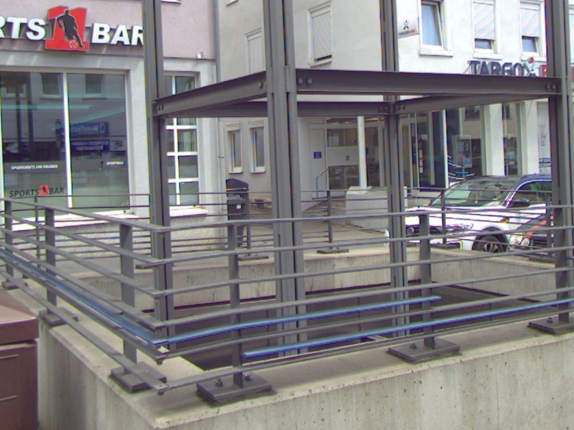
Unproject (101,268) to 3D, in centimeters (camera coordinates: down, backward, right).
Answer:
(82, -1003, -297)

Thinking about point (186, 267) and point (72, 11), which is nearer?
point (186, 267)

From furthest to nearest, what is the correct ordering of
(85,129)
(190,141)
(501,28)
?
(85,129), (501,28), (190,141)

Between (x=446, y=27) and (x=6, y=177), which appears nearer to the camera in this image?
(x=6, y=177)

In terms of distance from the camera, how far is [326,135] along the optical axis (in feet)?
67.0

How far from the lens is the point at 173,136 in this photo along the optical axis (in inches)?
574

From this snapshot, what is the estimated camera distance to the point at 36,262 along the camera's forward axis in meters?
10.4

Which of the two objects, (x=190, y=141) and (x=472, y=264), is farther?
(x=190, y=141)

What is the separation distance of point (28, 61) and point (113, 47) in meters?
1.66

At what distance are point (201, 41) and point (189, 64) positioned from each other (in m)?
0.57

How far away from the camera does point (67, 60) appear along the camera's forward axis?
37.7 feet

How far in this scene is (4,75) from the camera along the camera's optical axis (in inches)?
518

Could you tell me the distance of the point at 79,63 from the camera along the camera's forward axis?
11672 mm

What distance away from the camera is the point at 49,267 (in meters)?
10.0

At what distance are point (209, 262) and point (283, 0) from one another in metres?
8.00

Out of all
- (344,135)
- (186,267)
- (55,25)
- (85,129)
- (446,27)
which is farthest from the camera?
(85,129)

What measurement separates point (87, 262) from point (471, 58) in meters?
11.3

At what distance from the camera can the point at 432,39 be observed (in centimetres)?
1741

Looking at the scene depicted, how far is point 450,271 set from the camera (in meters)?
6.56

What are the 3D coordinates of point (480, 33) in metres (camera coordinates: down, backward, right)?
(-4.94, -18.04, 5.41)

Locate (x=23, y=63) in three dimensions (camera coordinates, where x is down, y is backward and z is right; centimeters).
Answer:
(-267, -1124, -487)

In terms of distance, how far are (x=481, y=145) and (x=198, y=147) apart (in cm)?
898

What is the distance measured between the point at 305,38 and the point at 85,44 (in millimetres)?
8556
